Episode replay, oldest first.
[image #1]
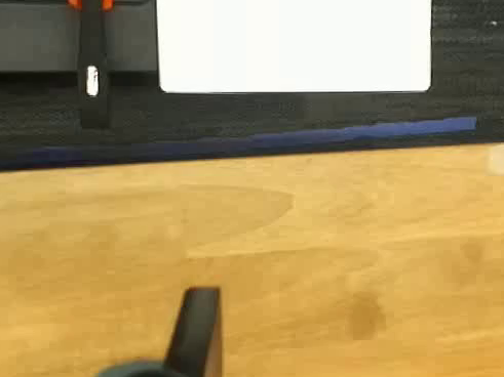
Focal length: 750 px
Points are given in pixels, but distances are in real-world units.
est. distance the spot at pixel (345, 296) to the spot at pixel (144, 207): 16.9 centimeters
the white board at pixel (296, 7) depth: 64.5 centimeters
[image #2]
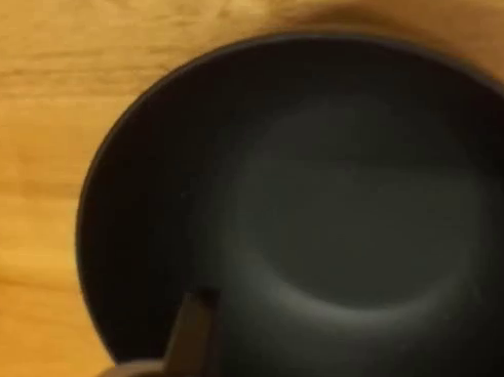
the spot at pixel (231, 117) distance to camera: 26.4 centimeters
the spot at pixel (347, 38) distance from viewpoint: 20.2 centimeters
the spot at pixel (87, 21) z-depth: 29.2 centimeters
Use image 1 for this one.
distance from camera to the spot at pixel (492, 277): 60.1 centimeters
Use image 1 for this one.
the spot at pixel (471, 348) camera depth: 60.2 centimeters
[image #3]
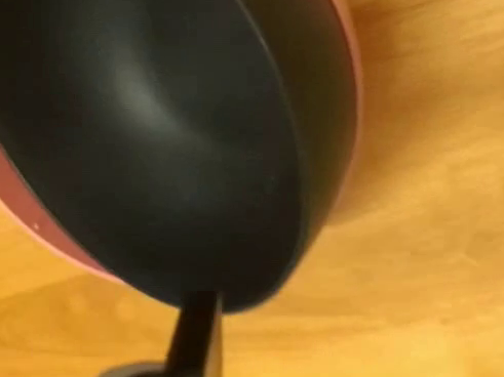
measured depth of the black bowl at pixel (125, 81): 34.2 centimeters
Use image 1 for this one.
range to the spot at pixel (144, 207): 55.2 centimeters
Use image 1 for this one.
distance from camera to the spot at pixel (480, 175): 59.5 centimeters
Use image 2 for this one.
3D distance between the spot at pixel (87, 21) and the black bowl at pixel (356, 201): 12.3 centimeters
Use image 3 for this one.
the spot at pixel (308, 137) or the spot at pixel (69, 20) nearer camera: the spot at pixel (308, 137)
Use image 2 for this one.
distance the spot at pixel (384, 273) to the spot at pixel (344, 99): 7.3 centimeters
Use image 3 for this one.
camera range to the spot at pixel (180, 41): 33.1 centimeters
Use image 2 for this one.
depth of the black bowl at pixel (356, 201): 28.3 centimeters
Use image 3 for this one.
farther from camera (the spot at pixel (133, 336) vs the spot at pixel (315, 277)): the spot at pixel (133, 336)
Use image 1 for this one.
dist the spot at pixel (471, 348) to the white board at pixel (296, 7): 31.9 centimeters
